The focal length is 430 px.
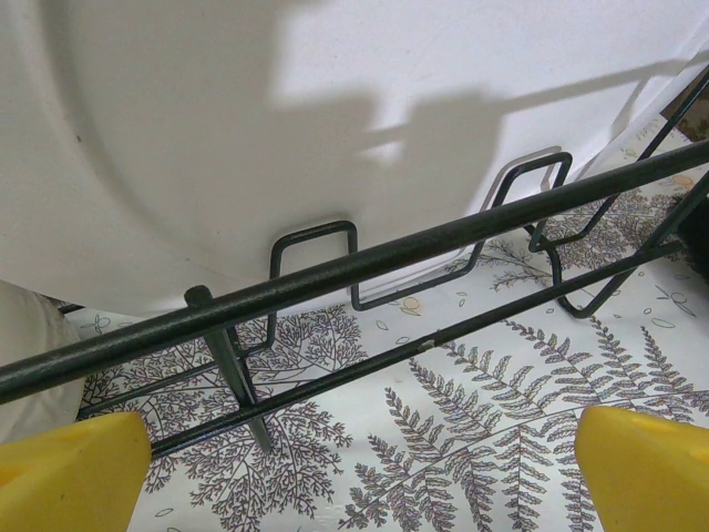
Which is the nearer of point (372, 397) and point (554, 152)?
point (554, 152)

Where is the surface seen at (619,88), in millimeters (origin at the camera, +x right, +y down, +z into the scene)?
(83, -56, 135)

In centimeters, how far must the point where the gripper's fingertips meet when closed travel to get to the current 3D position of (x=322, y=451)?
8.2

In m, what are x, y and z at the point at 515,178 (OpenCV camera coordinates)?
(0.054, -0.030, 0.148)

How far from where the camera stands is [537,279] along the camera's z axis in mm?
221

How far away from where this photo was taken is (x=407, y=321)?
20.5cm

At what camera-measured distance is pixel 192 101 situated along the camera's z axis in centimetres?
8.4

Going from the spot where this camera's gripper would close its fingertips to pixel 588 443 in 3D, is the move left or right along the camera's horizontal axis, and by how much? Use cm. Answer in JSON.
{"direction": "right", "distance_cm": 4.8}

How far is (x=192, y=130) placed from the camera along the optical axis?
8.9 centimetres

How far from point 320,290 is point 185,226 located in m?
0.05

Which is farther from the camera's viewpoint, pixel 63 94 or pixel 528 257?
pixel 528 257

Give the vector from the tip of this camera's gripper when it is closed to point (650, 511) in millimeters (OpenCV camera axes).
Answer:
(48, 6, -21)

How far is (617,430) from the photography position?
81 mm

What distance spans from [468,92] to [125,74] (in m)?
0.08

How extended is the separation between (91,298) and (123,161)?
0.05 m

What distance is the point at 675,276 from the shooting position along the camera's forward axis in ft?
0.72

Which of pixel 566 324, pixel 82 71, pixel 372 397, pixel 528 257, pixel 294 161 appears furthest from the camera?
pixel 528 257

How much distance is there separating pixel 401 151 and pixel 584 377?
0.441ft

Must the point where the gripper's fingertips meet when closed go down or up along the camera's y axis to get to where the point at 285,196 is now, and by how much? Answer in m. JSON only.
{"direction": "up", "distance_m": 0.054}

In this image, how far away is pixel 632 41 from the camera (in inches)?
4.72

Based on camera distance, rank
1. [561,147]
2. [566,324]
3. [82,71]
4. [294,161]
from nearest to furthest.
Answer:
[82,71] → [294,161] → [561,147] → [566,324]

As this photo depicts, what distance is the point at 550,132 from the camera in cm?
13.9

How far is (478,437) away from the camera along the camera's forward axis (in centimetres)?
16.8

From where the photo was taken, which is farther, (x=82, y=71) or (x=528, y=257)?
(x=528, y=257)

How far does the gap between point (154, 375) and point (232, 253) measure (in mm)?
98

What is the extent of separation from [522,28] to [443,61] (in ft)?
0.07

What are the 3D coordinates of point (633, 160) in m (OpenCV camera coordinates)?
(0.186, -0.071, 0.289)
